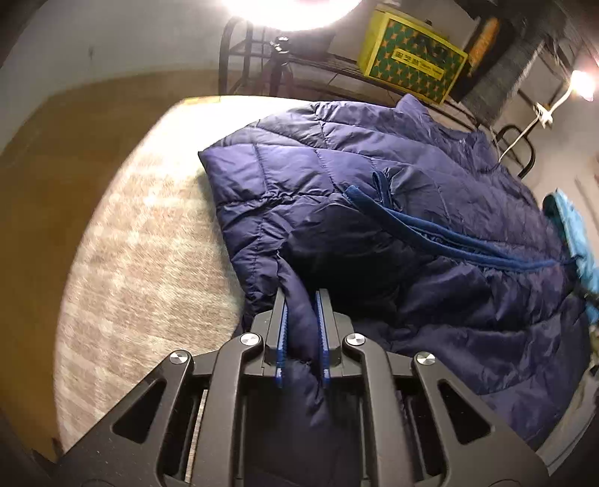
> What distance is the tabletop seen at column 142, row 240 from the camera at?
0.163 meters.
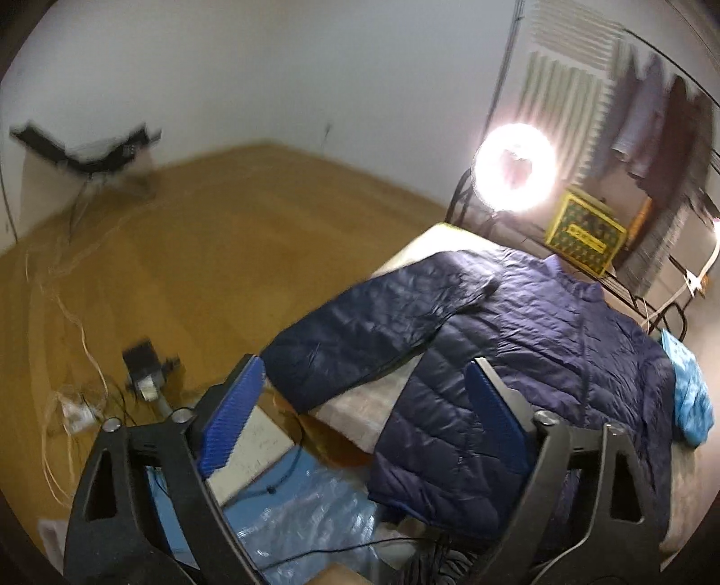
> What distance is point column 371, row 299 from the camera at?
0.476 meters.
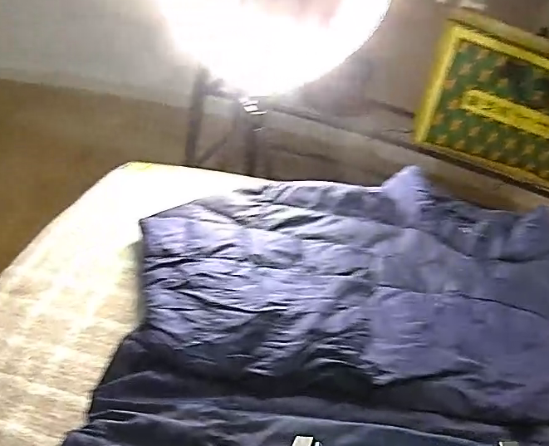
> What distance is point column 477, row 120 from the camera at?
0.951 meters.
